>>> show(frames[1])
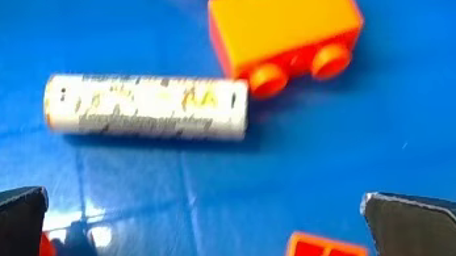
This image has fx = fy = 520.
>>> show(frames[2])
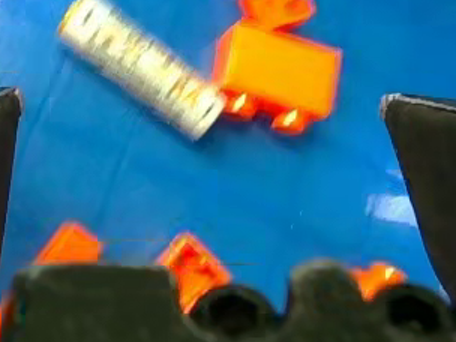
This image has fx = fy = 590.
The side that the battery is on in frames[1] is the left.
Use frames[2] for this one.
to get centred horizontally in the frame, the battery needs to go right.
